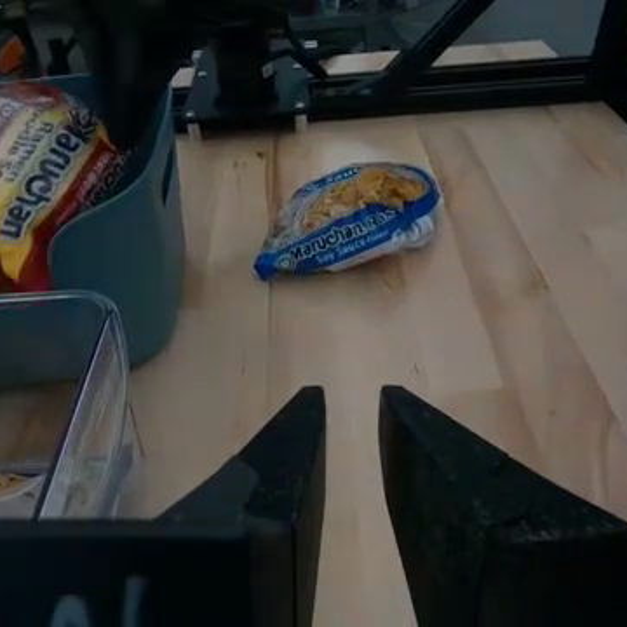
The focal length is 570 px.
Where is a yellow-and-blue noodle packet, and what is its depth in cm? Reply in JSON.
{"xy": [352, 218], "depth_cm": 37.3}
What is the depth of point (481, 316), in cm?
35.1
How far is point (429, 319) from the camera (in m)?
0.352
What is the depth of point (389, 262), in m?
0.395
